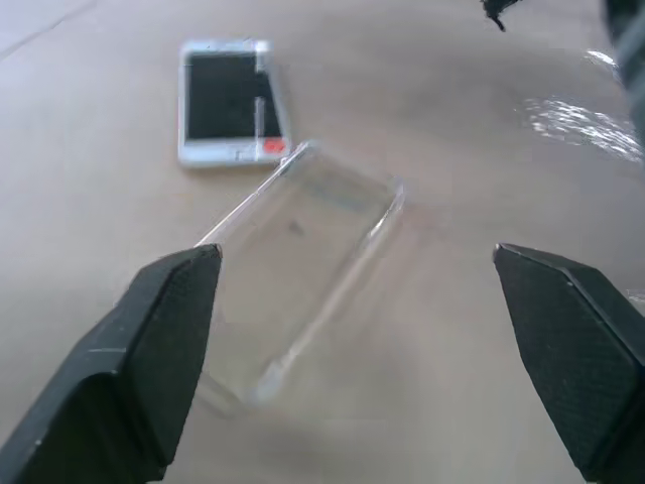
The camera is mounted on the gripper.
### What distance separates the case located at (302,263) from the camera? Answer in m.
The camera is 0.158 m from the case located at (302,263).

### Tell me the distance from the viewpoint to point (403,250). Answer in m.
I'd say 0.170 m.

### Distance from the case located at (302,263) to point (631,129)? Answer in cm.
~24.5 cm

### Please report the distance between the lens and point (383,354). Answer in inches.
Approximately 5.5 in.

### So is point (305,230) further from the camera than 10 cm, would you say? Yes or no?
yes

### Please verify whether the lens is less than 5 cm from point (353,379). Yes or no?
no

